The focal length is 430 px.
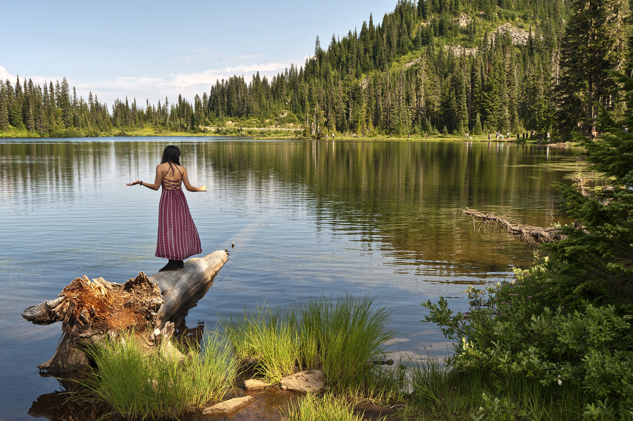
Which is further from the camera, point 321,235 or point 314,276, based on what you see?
point 321,235

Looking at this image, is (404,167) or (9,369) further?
(404,167)

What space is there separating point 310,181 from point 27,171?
27540mm

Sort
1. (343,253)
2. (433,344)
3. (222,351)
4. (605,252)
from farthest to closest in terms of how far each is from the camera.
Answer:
(343,253) > (433,344) > (222,351) > (605,252)

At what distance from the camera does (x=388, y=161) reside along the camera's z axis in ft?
174

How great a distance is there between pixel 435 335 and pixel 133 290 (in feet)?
18.4

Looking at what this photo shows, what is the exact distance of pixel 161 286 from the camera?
344 inches

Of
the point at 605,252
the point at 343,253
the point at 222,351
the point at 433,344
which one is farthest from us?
the point at 343,253

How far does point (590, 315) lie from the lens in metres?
4.46

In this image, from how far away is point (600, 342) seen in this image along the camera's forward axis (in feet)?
14.1

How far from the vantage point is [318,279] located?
11.7 metres

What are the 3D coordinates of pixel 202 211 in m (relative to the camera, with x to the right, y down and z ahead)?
(-6.11, 0.03, 22.89)

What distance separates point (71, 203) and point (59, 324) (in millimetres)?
18093

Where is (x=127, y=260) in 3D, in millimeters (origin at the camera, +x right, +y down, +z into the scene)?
(-5804, 1529, 13172)

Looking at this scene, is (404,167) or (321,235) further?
(404,167)

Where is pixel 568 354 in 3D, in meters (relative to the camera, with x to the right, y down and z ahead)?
(2.77, 1.59, 4.71)

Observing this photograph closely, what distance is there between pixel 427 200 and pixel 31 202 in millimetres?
22509

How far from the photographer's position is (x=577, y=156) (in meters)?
55.7

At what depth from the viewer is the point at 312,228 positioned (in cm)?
1831

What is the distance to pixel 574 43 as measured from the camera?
68.2m

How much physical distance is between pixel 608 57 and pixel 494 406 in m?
69.2

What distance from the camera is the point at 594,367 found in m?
4.09

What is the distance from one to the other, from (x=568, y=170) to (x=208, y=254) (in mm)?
36948
